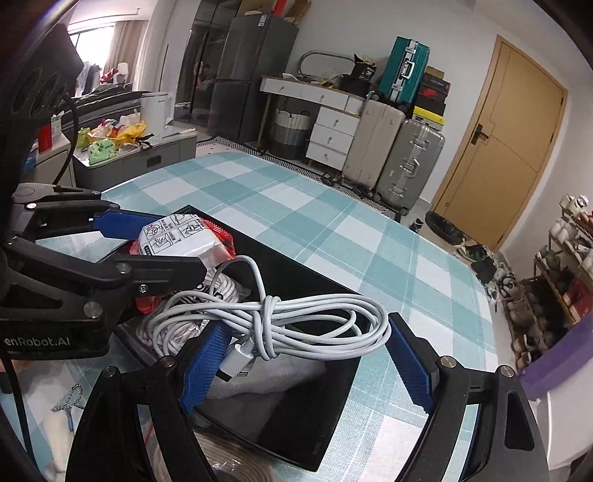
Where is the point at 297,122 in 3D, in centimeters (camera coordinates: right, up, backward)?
(-8.8, 114.2, -169.9)

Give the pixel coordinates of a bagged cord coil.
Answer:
(230,467)

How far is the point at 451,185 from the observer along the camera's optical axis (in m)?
1.769

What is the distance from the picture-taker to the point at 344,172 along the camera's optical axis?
5.761 feet

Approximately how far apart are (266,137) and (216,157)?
1.833 meters

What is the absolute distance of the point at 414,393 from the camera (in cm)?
6.8

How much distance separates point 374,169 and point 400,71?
2.787 ft

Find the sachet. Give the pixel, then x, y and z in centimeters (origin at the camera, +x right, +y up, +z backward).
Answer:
(178,239), at (-7.5, 1.0, -11.6)

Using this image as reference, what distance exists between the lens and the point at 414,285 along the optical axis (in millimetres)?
308

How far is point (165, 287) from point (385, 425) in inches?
7.68

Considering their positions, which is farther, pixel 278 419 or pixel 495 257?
pixel 495 257

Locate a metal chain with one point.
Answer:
(70, 397)

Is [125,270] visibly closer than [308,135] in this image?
Yes

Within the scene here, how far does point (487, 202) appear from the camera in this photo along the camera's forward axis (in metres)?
1.649

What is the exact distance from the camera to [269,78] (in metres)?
1.536

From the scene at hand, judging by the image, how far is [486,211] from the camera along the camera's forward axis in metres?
1.692

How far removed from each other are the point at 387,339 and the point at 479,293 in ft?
1.292

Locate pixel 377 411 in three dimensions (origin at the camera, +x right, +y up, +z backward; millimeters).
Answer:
(60, -134, -158)

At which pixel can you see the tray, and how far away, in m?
[334, 400], 0.104 m

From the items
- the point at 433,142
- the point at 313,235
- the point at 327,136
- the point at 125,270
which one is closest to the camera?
the point at 125,270

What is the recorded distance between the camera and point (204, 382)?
2.98 inches

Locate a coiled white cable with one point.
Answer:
(282, 326)

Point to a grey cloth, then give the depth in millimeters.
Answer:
[267,378], 131 millimeters
